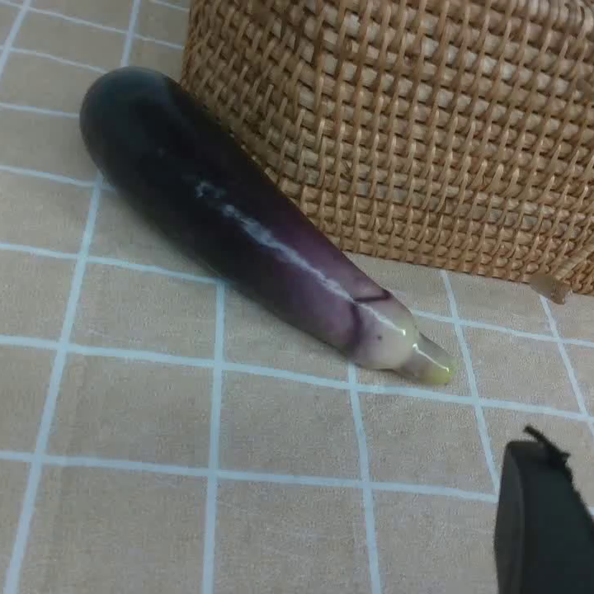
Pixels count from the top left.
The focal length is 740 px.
Before I go further, how long is the eggplant, in cm? A rough figure will do.
15 cm
Tell me if the eggplant would slide into a 7 cm opening without touching the sides. Write 1 for yes and 0 for no.
1
